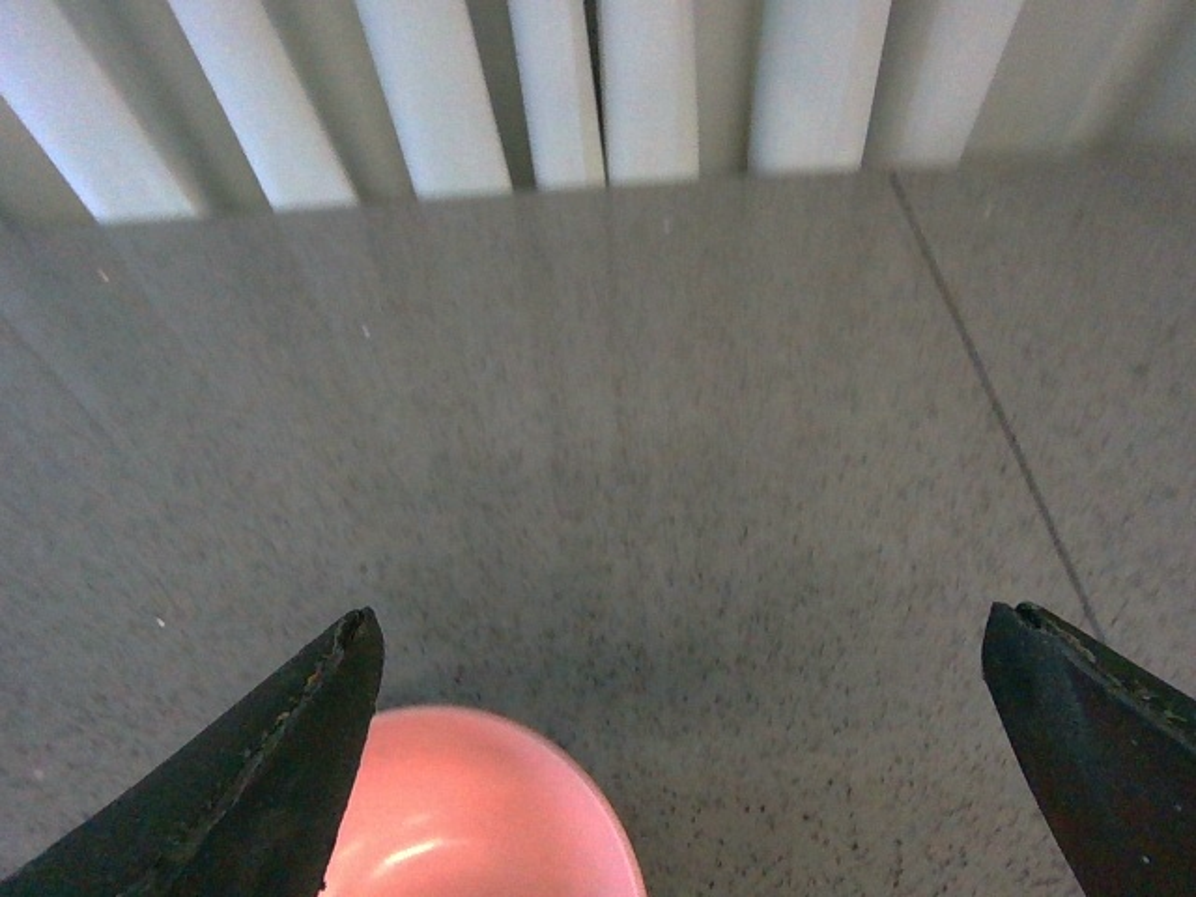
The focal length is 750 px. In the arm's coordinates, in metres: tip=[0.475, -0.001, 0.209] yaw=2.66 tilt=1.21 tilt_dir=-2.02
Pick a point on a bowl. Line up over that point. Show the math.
Bowl: at (468, 804)
Spot straight below the gripper: (671, 886)
Error right in the picture ≈ -0.070 m
Error up in the picture ≈ 0.023 m
Picture right, in the arm's axes = (cos(yaw), sin(yaw)) = (cos(2.66), sin(2.66)) = (-0.886, 0.463)
Picture up, in the arm's axes = (-sin(yaw), cos(yaw)) = (-0.463, -0.886)
Move = error right × picture right + error up × picture up = -0.070 × (-0.886, 0.463) + 0.023 × (-0.463, -0.886) = (0.051, -0.053) m
Goal = tip + move = (0.475, -0.001) + (0.051, -0.053) = (0.526, -0.054) m
Length of the move = √(0.051² + (-0.053)²) = 0.074 m
Lined up before moving (within 0.02 m)? 0.074 ≥ 0.02, so no
